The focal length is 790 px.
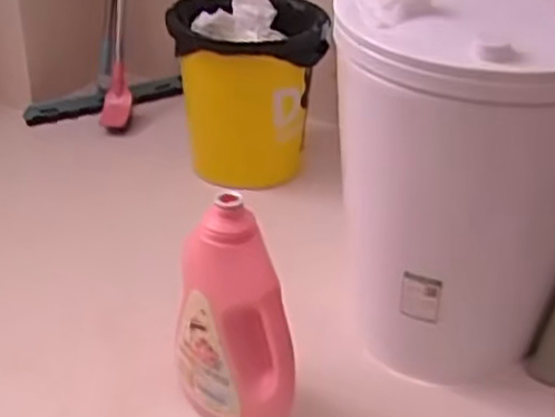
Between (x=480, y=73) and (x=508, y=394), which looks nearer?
(x=480, y=73)

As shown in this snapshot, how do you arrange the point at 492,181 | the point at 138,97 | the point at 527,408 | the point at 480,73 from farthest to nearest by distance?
the point at 138,97 > the point at 527,408 > the point at 492,181 > the point at 480,73

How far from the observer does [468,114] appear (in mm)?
776

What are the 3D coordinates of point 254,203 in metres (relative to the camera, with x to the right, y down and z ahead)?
(-0.043, -0.009, 1.483)

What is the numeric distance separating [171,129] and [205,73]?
34.1 centimetres

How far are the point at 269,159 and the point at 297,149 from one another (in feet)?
0.184

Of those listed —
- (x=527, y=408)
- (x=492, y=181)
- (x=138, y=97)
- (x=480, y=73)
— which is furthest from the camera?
(x=138, y=97)

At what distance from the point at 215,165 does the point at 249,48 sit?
0.262 m

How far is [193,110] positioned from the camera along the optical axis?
1.388m

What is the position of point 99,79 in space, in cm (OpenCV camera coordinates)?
(-39.3, -28.4, 174.6)

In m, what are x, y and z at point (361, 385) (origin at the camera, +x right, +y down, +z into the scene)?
(0.104, 0.219, 0.978)

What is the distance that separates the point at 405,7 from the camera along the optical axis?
2.745 feet

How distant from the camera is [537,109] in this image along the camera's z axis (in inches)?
30.14

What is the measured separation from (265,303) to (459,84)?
0.294 meters

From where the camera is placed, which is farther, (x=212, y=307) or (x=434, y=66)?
(x=212, y=307)

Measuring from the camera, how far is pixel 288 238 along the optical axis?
1.522m

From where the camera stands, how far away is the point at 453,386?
99.2cm

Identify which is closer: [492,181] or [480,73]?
[480,73]

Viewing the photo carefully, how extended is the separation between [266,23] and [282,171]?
0.285m

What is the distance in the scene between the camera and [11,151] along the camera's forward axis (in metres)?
1.693

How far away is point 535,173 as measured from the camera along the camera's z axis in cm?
83.4

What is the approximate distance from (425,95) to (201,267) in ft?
0.950

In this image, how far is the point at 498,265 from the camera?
2.995ft
